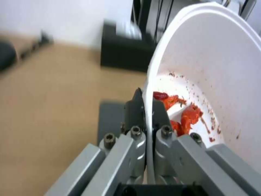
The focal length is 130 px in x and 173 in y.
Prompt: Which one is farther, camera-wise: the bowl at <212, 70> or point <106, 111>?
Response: point <106, 111>

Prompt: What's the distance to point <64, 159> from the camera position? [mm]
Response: approximately 300 mm

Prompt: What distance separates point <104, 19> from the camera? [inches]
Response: approximately 21.2 in

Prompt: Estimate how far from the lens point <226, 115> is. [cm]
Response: approximately 22.5 cm

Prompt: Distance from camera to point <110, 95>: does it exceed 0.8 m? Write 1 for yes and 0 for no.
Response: 0

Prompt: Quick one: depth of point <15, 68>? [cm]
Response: approximately 46.8 cm

